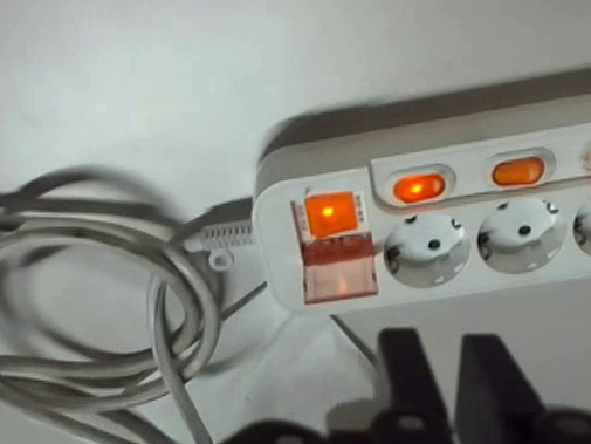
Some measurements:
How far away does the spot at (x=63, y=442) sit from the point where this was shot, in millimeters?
501

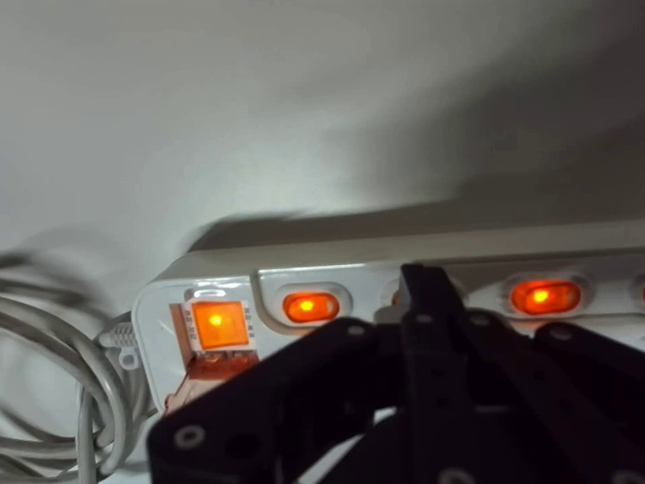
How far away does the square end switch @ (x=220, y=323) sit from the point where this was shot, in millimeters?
200

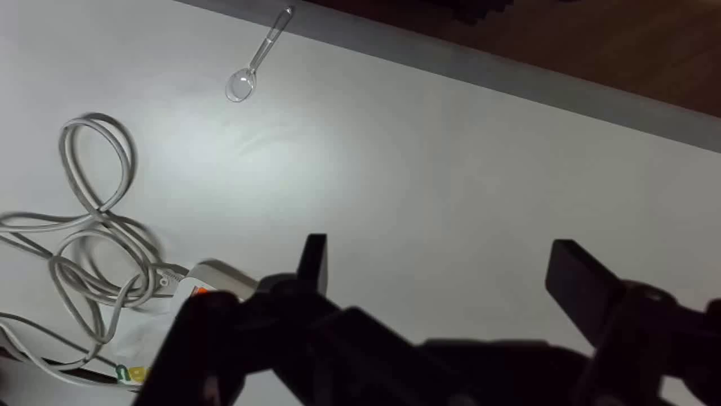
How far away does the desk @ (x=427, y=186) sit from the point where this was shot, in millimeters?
497

